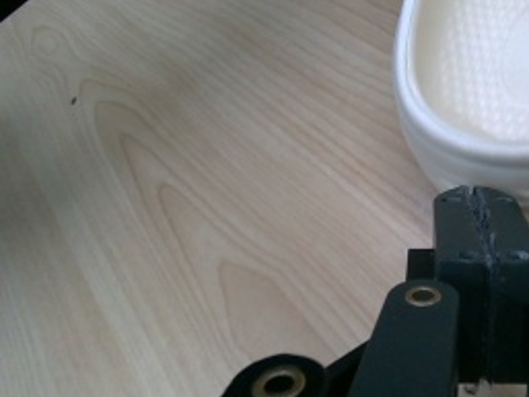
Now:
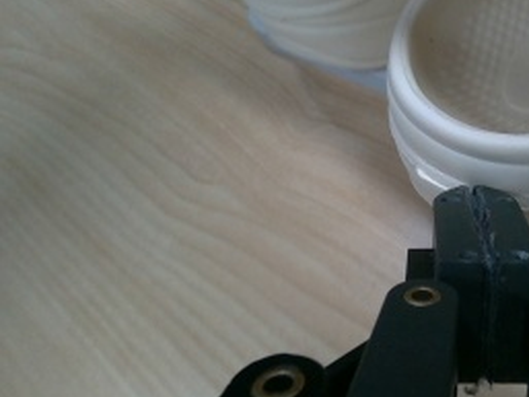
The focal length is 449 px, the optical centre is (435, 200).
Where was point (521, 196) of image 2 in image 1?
moved
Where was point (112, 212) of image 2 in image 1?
[326, 55]
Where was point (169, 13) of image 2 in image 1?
out of view
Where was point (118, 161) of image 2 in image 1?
[327, 14]
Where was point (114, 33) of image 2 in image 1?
out of view
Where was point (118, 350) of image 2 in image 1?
[346, 167]
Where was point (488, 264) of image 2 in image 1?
on the gripper
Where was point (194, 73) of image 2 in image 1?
out of view
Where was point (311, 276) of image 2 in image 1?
out of view
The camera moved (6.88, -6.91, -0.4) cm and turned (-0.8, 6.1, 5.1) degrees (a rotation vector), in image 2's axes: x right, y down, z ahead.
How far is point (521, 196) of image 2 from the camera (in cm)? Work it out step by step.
In image 1: it moved, so can't triangulate
Estimated depth ~ 10.1 cm
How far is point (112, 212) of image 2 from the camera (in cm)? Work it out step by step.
In image 1: (326, 55)
Lens distortion: small
With the camera's turn undone = (326, 55) rotated by (0.8, -6.1, -5.1) degrees = (260, 56)
Disparity in y = 56 - 212 = -156 px
Pixels from centre = 56 - 200 = -144 px
Depth = (focal length * move down - pixels from centre * move ahead) / disparity = (449 * (-6.91) - (-144) * (-0.4)) / (-156) = (-3102.59 - 57.6) / (-156) = -3160.19 / (-156) = 20.3 cm
